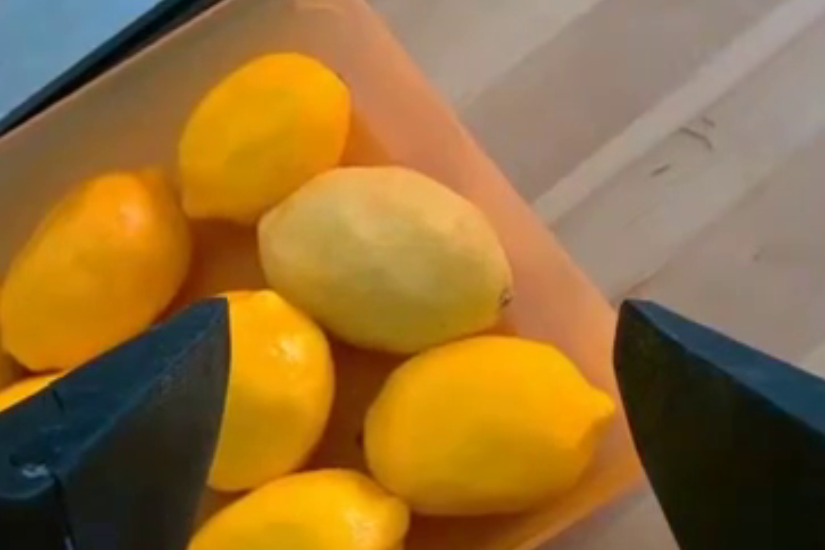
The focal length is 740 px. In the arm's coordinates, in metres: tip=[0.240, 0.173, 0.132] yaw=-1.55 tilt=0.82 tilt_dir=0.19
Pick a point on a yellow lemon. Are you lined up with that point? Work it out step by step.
Yellow lemon: at (269, 126)
Going straight down, the gripper lands at: (450, 443)
Gap right in the image: about -0.053 m
Gap up in the image: about 0.103 m
Image right, in the arm's axes = (cos(yaw), sin(yaw)) = (cos(-1.55), sin(-1.55)) = (0.021, -1.000)
Image up, in the arm's axes = (-sin(yaw), cos(yaw)) = (1.000, 0.021)
Move = gap right * image right + gap up * image up = -0.053 * (0.021, -1.000) + 0.103 * (1.000, 0.021) = (0.102, 0.055) m
New position = tip + move = (0.240, 0.173) + (0.102, 0.055) = (0.342, 0.228) m
Distance to move = sqrt(0.102^2 + 0.055^2) = 0.116 m
Lined up (within 0.02 m)? 0.116 >= 0.02, so no
